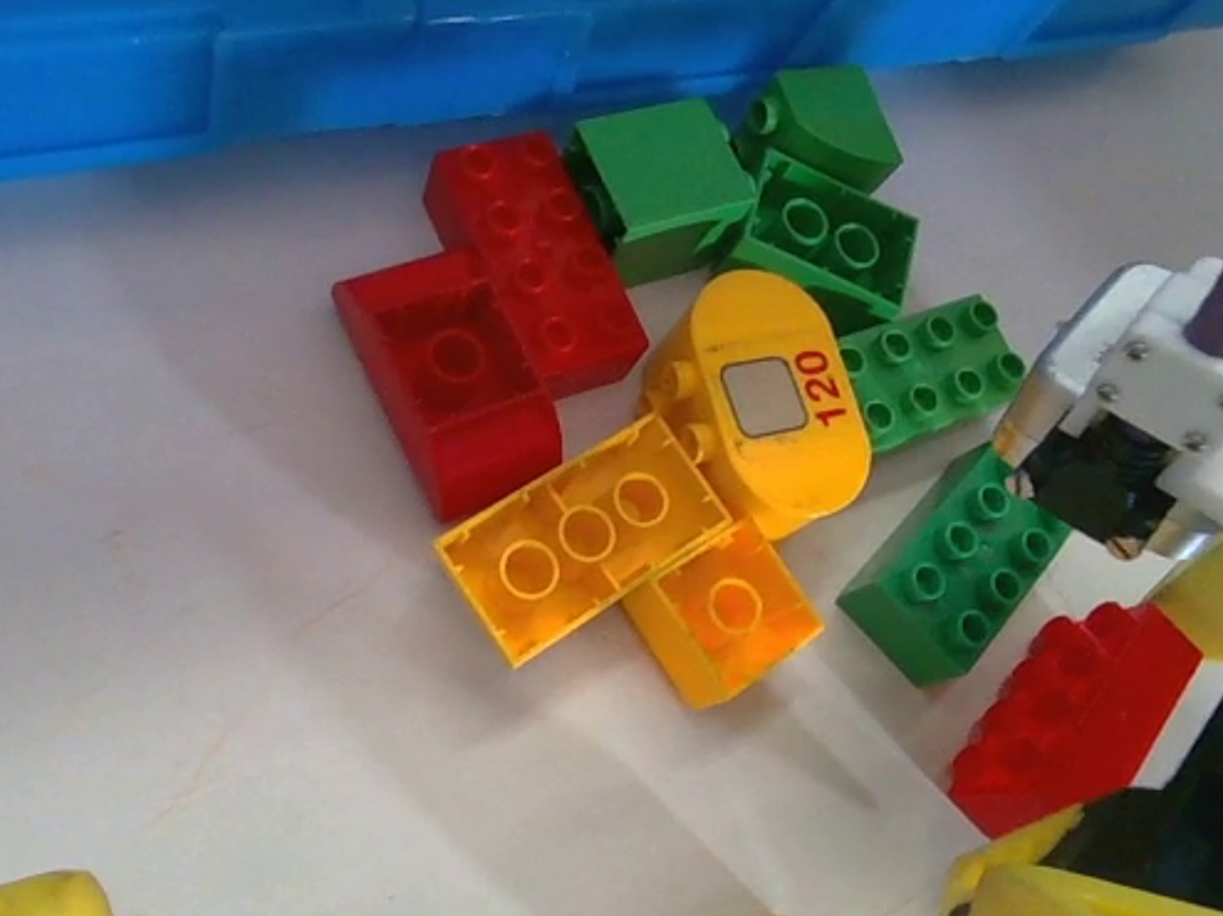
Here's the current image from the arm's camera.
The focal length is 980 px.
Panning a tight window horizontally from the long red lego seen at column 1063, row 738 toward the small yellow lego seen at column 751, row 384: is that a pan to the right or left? Left
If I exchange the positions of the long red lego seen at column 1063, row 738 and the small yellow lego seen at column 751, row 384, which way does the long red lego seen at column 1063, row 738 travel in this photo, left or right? Left
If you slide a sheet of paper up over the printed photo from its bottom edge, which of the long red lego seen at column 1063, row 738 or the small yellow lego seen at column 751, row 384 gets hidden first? The long red lego
